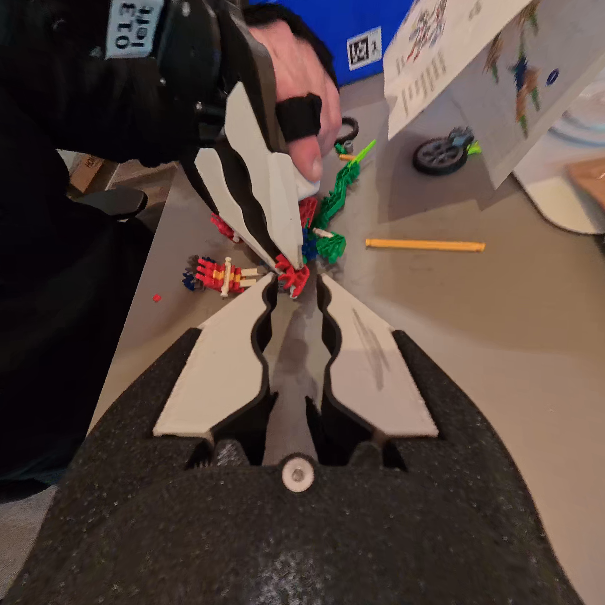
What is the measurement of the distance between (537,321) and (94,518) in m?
0.226

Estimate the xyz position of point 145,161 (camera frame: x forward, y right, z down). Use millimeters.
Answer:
(378, -224, -202)

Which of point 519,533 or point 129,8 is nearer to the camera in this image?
point 519,533

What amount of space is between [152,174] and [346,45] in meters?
2.065

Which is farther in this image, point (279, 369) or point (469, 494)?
point (279, 369)

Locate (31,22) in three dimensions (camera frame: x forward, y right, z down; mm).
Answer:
(135, -138, -143)

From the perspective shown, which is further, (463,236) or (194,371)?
(463,236)

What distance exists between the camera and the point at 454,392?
0.073 metres

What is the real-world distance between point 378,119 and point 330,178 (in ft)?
0.334

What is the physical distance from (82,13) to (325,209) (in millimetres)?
184

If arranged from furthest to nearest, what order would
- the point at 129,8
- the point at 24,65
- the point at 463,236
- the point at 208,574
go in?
the point at 24,65, the point at 463,236, the point at 129,8, the point at 208,574

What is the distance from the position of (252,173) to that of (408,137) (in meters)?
0.216

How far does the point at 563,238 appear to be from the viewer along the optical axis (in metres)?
0.191

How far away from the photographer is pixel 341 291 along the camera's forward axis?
0.387 feet

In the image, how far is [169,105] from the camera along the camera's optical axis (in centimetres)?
17.8

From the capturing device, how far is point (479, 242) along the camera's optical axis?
7.85 inches

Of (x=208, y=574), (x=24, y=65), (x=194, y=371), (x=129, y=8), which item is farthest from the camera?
(x=24, y=65)

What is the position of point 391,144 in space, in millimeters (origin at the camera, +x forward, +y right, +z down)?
(285, 95, -169)

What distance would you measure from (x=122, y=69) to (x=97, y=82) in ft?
0.102

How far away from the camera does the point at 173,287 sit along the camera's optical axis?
0.273 metres

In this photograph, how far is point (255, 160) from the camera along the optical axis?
0.489 feet

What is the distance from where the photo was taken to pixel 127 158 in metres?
0.368

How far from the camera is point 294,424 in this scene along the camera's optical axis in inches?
7.09
